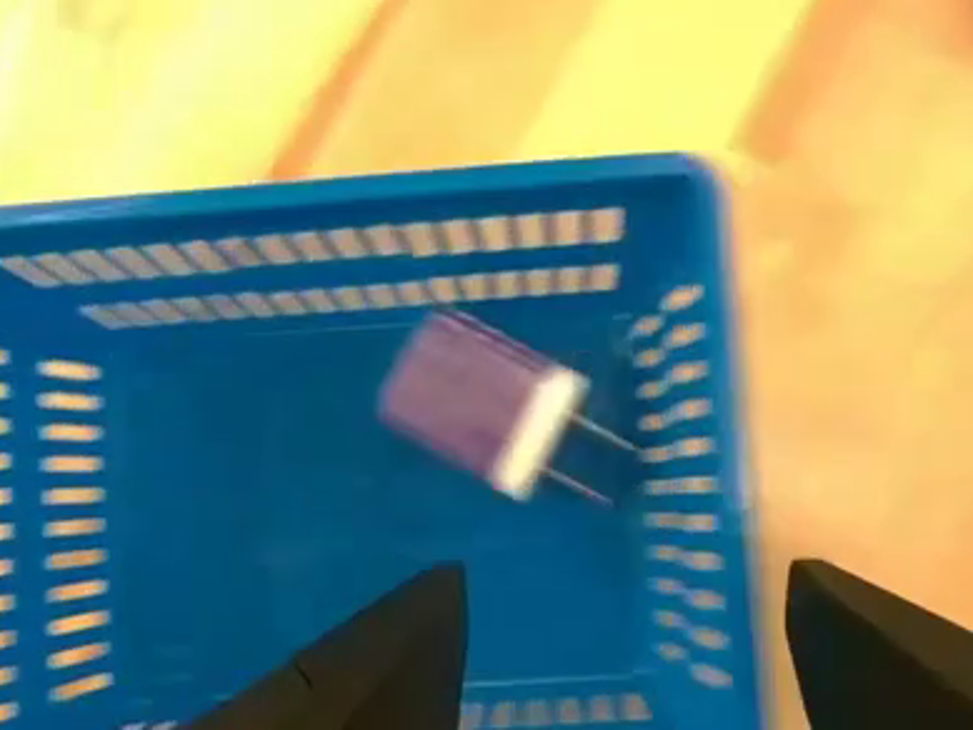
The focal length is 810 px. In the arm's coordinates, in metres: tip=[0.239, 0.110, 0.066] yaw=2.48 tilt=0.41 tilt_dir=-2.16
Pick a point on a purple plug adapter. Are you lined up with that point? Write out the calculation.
Purple plug adapter: pixel (483, 406)
Going straight down, the gripper lands at: (615, 550)
Offset right in the image ~ -0.027 m
Offset up in the image ~ 0.032 m
Image right, in the arm's axes = (cos(yaw), sin(yaw)) = (cos(2.48), sin(2.48)) = (-0.789, 0.614)
Image up, in the arm's axes = (-sin(yaw), cos(yaw)) = (-0.614, -0.789)
Move = offset right * image right + offset up * image up = -0.027 * (-0.789, 0.614) + 0.032 * (-0.614, -0.789) = (0.002, -0.042) m
Target = tip + move = (0.239, 0.110) + (0.002, -0.042) = (0.241, 0.068) m
Length of the move = sqrt(0.002**2 + (-0.042)**2) = 0.042 m
Lined up (within 0.02 m)? 0.042 >= 0.02, so no
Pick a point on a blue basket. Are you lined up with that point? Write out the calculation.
Blue basket: pixel (291, 478)
Going straight down, the gripper lands at: (615, 550)
Offset right in the image ~ -0.076 m
Offset up in the image ~ 0.017 m
Image right, in the arm's axes = (cos(yaw), sin(yaw)) = (cos(2.48), sin(2.48)) = (-0.789, 0.614)
Image up, in the arm's axes = (-sin(yaw), cos(yaw)) = (-0.614, -0.789)
Move = offset right * image right + offset up * image up = -0.076 * (-0.789, 0.614) + 0.017 * (-0.614, -0.789) = (0.050, -0.060) m
Target = tip + move = (0.239, 0.110) + (0.050, -0.060) = (0.289, 0.050) m
Length of the move = sqrt(0.050**2 + (-0.060)**2) = 0.078 m
Lined up (within 0.02 m)? 0.078 >= 0.02, so no
